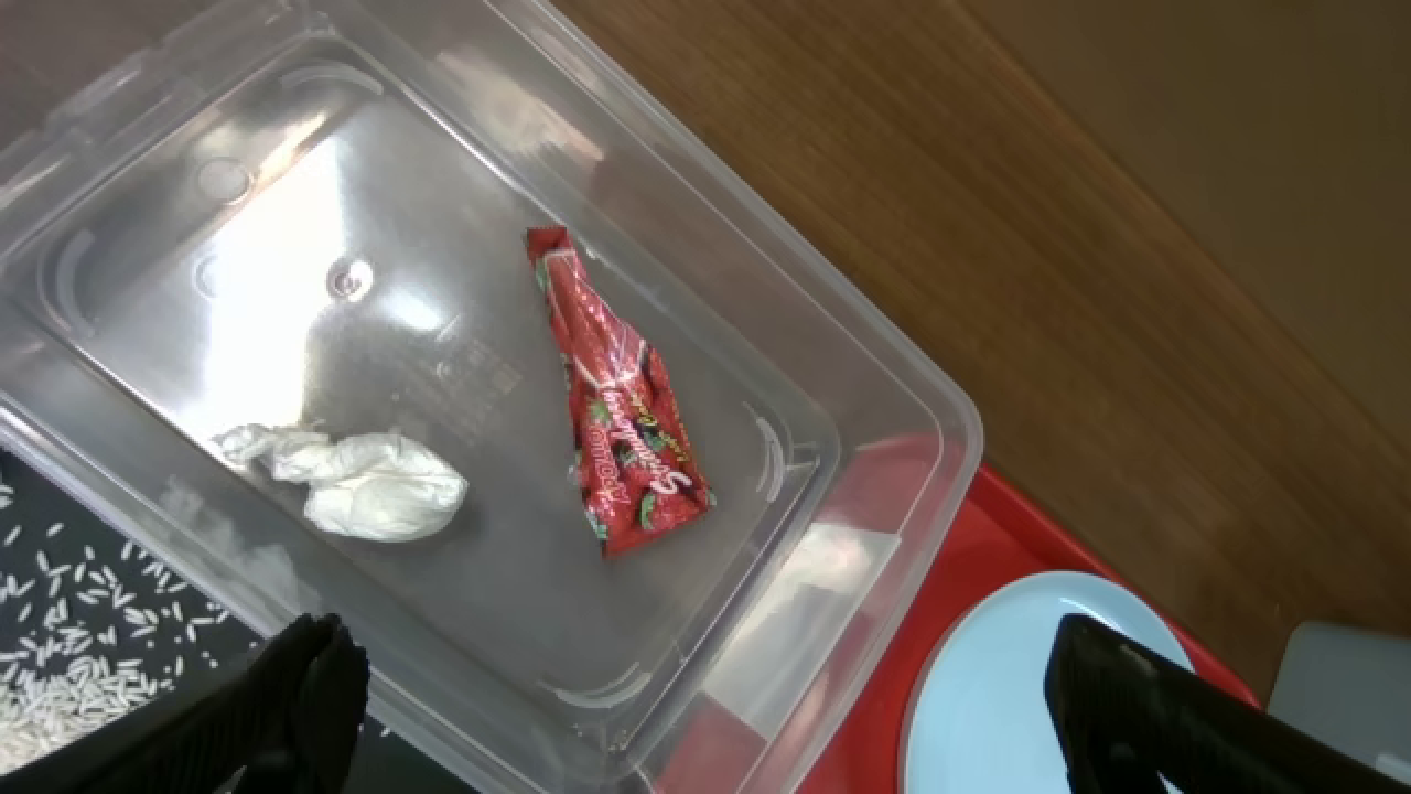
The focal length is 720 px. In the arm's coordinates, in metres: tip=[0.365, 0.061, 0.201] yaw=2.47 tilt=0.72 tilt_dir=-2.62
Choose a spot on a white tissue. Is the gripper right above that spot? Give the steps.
White tissue: pixel (384, 488)
Spot straight below the gripper: (542, 581)
Error right in the picture ≈ -0.058 m
Error up in the picture ≈ 0.033 m
Picture right, in the arm's axes = (cos(yaw), sin(yaw)) = (cos(2.47), sin(2.47)) = (-0.783, 0.622)
Picture up, in the arm's axes = (-sin(yaw), cos(yaw)) = (-0.622, -0.783)
Move = error right × picture right + error up × picture up = -0.058 × (-0.783, 0.622) + 0.033 × (-0.622, -0.783) = (0.025, -0.062) m
Goal = tip + move = (0.365, 0.061) + (0.025, -0.062) = (0.390, -0.001) m
Length of the move = √(0.025² + (-0.062)²) = 0.067 m
Lined up (within 0.02 m)? 0.067 ≥ 0.02, so no
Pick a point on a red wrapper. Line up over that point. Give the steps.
Red wrapper: pixel (644, 486)
Spot straight below the gripper: (542, 581)
Error right in the picture ≈ 0.039 m
Error up in the picture ≈ 0.039 m
Picture right, in the arm's axes = (cos(yaw), sin(yaw)) = (cos(2.47), sin(2.47)) = (-0.783, 0.622)
Picture up, in the arm's axes = (-sin(yaw), cos(yaw)) = (-0.622, -0.783)
Move = error right × picture right + error up × picture up = 0.039 × (-0.783, 0.622) + 0.039 × (-0.622, -0.783) = (-0.055, -0.006) m
Goal = tip + move = (0.365, 0.061) + (-0.055, -0.006) = (0.310, 0.055) m
Length of the move = √((-0.055)² + (-0.006)²) = 0.055 m
Already lined up (within 0.02 m)? 0.055 ≥ 0.02, so no
